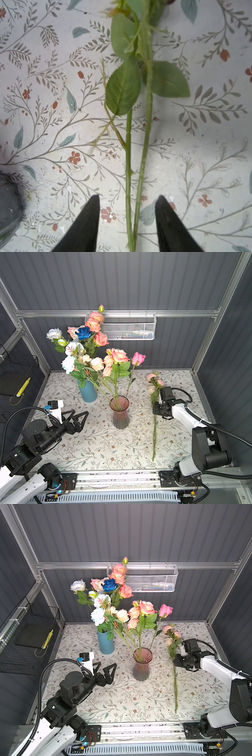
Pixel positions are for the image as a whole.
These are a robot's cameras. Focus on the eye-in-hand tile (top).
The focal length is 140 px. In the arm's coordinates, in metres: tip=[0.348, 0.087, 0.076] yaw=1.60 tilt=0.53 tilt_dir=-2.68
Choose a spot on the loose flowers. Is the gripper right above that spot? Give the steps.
Loose flowers: at (129, 131)
Where the gripper would land: (140, 171)
Offset right in the picture ≈ -0.013 m
Offset up in the picture ≈ 0.042 m
Picture right, in the arm's axes = (cos(yaw), sin(yaw)) = (cos(1.60), sin(1.60)) = (-0.029, 1.000)
Picture up, in the arm's axes = (-sin(yaw), cos(yaw)) = (-1.000, -0.029)
Move = offset right × picture right + offset up × picture up = -0.013 × (-0.029, 1.000) + 0.042 × (-1.000, -0.029) = (-0.042, -0.014) m
Goal = tip + move = (0.348, 0.087) + (-0.042, -0.014) = (0.306, 0.073) m
Distance to move = √((-0.042)² + (-0.014)²) = 0.044 m
Lined up (within 0.02 m)? 0.044 ≥ 0.02, so no
